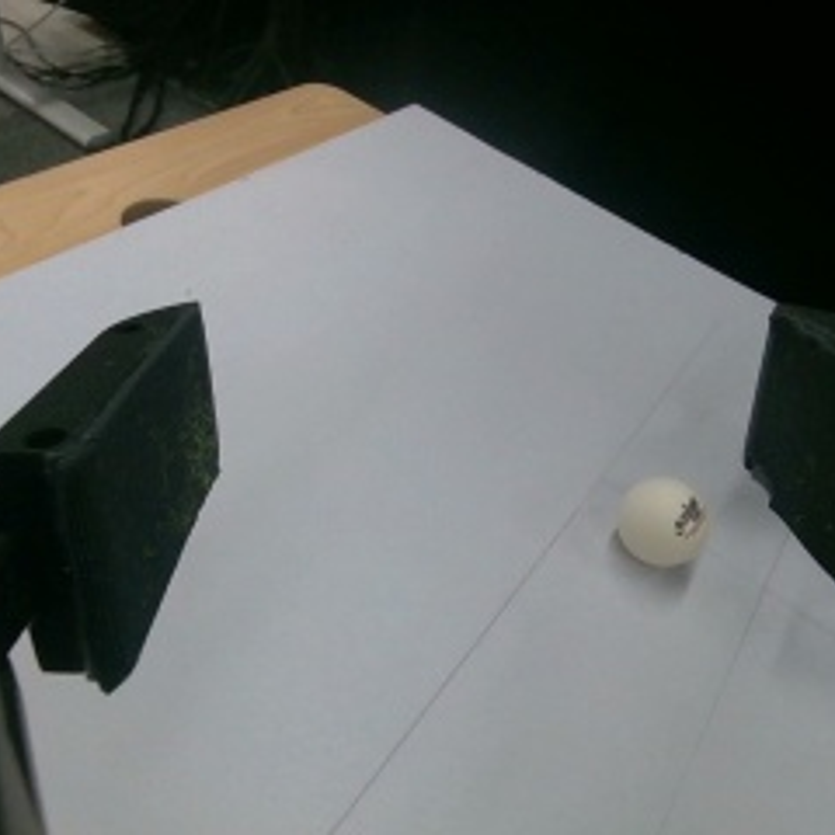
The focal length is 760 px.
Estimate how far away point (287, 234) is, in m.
0.467
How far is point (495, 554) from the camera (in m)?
0.338
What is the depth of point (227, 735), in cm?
25.9
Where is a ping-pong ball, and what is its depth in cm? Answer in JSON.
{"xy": [662, 513], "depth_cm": 32.9}
